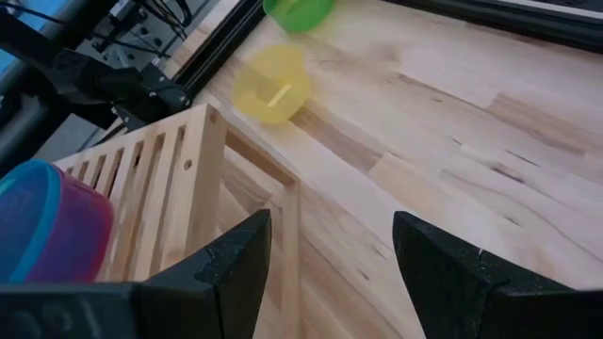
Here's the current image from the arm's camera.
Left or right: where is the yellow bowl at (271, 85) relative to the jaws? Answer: left
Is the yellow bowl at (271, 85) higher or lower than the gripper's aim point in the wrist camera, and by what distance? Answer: up 14 mm
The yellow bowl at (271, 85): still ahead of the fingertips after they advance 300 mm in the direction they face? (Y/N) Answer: Y
